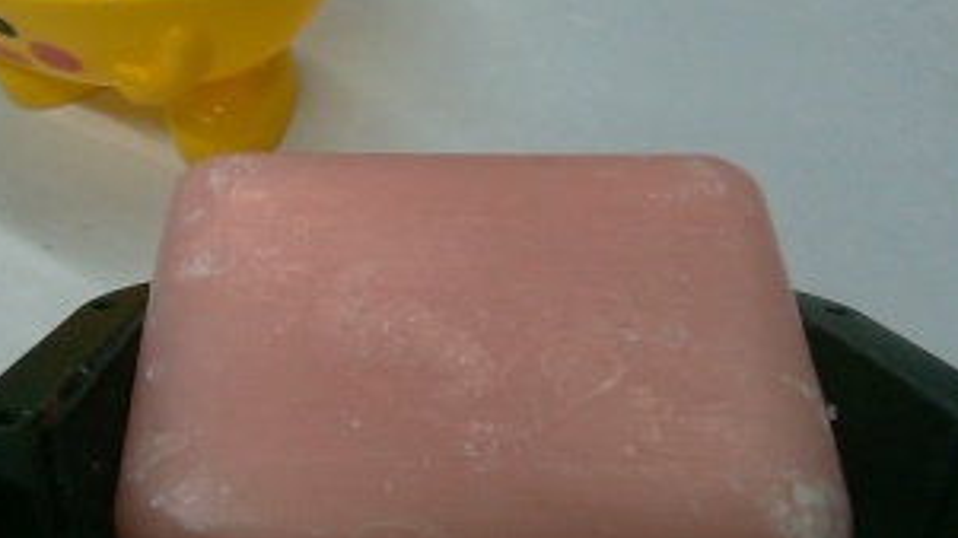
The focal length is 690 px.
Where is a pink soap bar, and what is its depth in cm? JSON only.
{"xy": [479, 402], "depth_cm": 6.7}
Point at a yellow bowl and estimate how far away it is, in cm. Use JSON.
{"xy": [154, 4], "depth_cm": 12.2}
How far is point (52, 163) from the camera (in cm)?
17.9
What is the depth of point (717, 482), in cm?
6.3
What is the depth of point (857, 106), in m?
0.165
